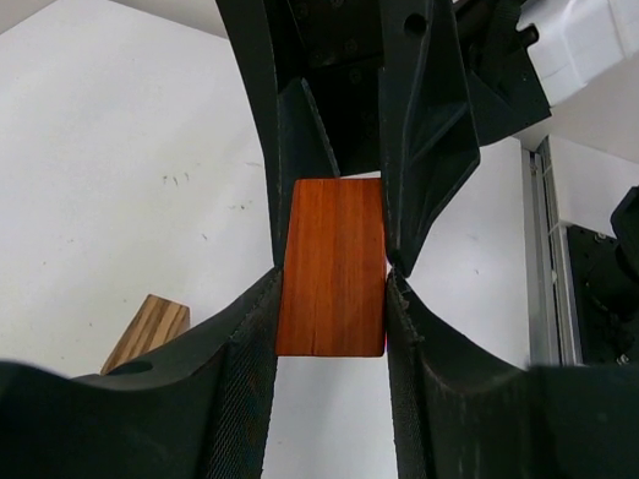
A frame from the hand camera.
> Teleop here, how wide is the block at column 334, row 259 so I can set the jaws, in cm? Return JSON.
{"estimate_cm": 3.0}
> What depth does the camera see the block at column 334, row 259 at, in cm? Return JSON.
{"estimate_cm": 14.3}
